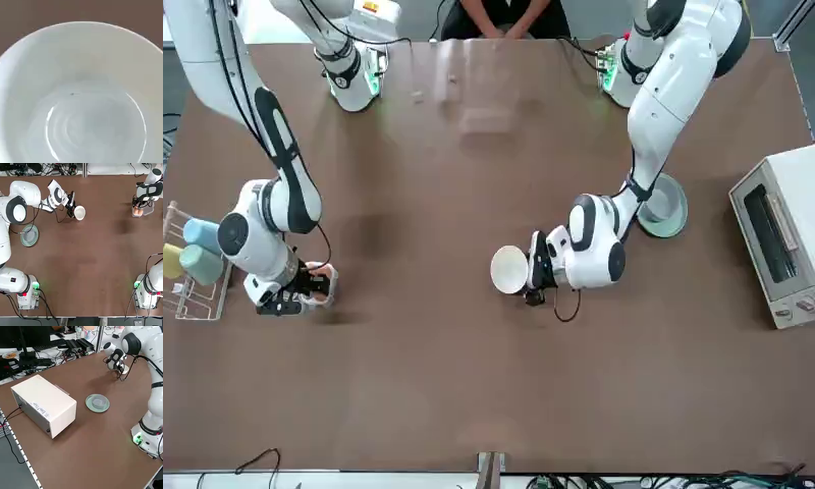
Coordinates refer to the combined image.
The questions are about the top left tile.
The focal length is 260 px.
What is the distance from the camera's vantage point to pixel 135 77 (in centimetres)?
18.7

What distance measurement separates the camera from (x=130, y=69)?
0.188 meters

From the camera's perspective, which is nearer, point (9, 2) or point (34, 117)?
point (34, 117)

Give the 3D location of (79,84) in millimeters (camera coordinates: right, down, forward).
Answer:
(-1, 2, 199)

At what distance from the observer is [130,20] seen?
0.782 ft

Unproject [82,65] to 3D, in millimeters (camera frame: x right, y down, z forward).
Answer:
(1, -12, 195)

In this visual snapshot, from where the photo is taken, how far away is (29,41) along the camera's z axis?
0.172m

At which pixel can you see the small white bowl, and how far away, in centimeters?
[85,118], 18.8 centimeters

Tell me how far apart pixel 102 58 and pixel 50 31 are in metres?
0.043

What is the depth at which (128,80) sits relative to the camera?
0.626 ft

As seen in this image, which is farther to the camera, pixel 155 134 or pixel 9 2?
pixel 9 2

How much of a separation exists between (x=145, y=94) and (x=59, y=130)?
0.218ft

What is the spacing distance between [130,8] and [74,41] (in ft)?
0.295

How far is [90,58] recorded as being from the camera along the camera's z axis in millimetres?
193

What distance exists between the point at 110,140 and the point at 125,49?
0.066m

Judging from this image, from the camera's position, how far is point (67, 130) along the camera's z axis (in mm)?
183

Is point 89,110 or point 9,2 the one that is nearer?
point 89,110

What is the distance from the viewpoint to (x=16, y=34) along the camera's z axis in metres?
0.232
